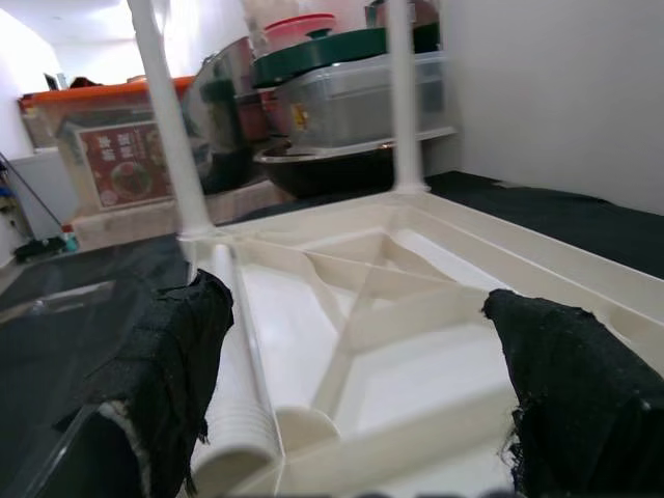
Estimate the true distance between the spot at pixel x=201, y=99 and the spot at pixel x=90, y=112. 23.9 centimeters.
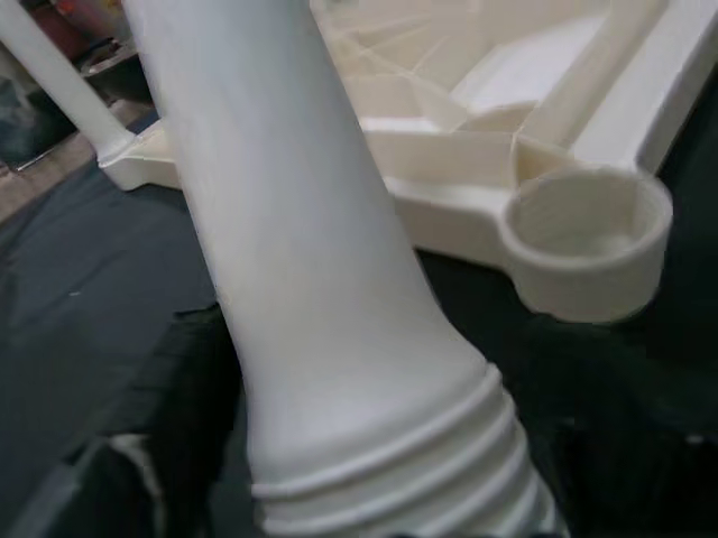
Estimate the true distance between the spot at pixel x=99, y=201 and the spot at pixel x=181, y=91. 49.0 centimeters.
